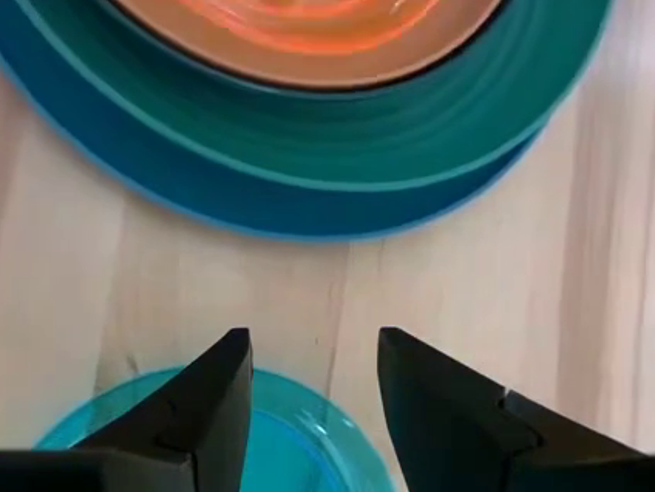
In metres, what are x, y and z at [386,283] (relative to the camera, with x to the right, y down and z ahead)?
(0.025, 0.016, 0.219)

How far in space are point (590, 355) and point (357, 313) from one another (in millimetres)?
125

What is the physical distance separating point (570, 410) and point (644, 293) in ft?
0.24

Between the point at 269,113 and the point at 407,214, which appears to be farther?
the point at 407,214

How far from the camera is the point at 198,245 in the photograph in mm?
192

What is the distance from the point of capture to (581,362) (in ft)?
0.83

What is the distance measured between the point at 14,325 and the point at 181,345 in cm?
6.0

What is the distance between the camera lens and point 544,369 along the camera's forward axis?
0.803 feet

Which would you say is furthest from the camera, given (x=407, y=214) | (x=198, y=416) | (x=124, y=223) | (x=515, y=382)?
(x=515, y=382)

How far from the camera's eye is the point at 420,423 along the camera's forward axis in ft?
0.28

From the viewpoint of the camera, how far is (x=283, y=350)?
200 mm

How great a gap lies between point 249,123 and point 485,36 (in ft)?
0.36

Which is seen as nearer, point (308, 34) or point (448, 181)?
point (308, 34)

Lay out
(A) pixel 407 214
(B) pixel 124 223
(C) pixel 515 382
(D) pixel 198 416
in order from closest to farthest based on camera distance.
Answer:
(D) pixel 198 416, (B) pixel 124 223, (A) pixel 407 214, (C) pixel 515 382

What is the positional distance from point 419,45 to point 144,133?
0.337ft

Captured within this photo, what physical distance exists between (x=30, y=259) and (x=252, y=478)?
0.12 meters

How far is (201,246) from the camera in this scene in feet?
0.63

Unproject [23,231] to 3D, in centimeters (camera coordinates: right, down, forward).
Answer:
(-10.9, -0.5, 17.0)

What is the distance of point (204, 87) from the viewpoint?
16.0 centimetres

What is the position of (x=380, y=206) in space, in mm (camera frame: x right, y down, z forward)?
(20, -15, 198)

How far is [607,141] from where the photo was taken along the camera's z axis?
268 millimetres

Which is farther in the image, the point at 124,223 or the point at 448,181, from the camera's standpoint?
the point at 448,181

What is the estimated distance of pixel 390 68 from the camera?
179 mm
